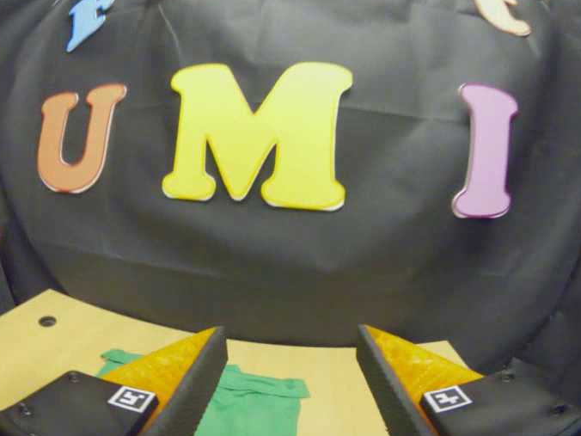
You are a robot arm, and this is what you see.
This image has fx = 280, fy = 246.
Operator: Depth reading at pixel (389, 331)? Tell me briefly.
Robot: I'd estimate 54.3 cm.
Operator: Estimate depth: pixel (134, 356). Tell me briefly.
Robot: 43.0 cm or so.
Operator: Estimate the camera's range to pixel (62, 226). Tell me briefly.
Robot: That's 51.4 cm.
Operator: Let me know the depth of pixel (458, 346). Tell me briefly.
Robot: Estimated at 53.6 cm.
